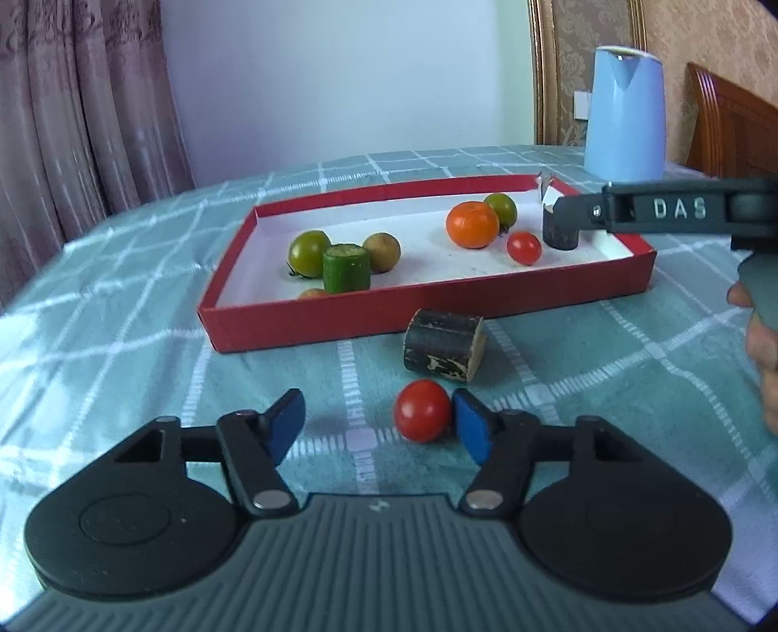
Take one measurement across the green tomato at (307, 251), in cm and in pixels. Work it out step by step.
Physical size ~ 3.5 cm
Opposite edges: (301, 275), (314, 230)
Size in the image = sqrt((314 - 301)**2 + (275 - 230)**2) = 47 px
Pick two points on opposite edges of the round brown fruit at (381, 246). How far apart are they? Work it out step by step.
Physical size ~ 2.9 cm
Opposite edges: (377, 233), (390, 270)
Size in the image = sqrt((390 - 377)**2 + (270 - 233)**2) = 39 px
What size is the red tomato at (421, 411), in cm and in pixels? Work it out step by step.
Physical size ~ 2.6 cm
Opposite edges: (402, 434), (442, 387)
Size in the image = sqrt((442 - 402)**2 + (434 - 387)**2) = 62 px
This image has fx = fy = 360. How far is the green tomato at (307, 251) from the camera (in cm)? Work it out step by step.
Depth = focal length * physical size / size in the image = 360 * 3.5 / 47 = 26.8 cm
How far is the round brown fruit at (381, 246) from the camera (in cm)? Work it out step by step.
Depth = focal length * physical size / size in the image = 360 * 2.9 / 39 = 26.8 cm
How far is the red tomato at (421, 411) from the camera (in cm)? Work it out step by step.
Depth = focal length * physical size / size in the image = 360 * 2.6 / 62 = 15.1 cm
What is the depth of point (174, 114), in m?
1.05
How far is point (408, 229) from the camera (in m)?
0.34
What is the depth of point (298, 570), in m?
0.04
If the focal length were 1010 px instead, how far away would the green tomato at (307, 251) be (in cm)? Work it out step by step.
Depth = focal length * physical size / size in the image = 1010 * 3.5 / 47 = 75.2 cm
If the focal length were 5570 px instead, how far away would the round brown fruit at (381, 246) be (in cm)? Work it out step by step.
Depth = focal length * physical size / size in the image = 5570 * 2.9 / 39 = 414.2 cm
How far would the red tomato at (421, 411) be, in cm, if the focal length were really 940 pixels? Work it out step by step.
Depth = focal length * physical size / size in the image = 940 * 2.6 / 62 = 39.4 cm
